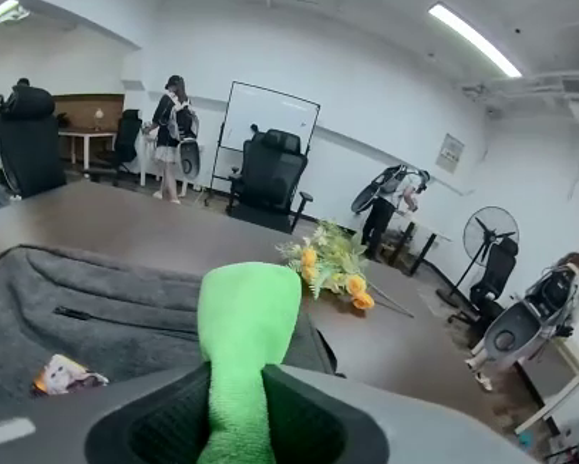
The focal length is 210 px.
**Question:** Which one is more in the foreground, the backpack at [54, 315] or the spot at pixel [347, 164]? Return JSON.
**Answer:** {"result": "backpack at [54, 315]"}

**Question:** Distance from camera to the spot at pixel [199, 73]: does it exceed 6 ft? Return JSON.
**Answer:** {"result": true}

**Question:** When you look at this picture and think about how far things are from the camera, which would you say is nearer, the spot at pixel [107, 188] or the spot at pixel [436, 180]? Return JSON.
**Answer:** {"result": "spot at pixel [107, 188]"}

**Question:** does the spot at pixel [80, 100] exceed 4 ft in distance from the camera
Return JSON.
**Answer:** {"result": true}

**Question:** Depth reading at the spot at pixel [97, 90]? In feet, please. Return JSON.
**Answer:** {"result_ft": 8.1}

**Question:** Can you tell how far the spot at pixel [356, 185] is from the camera? In feet, please. Return JSON.
**Answer:** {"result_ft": 11.3}

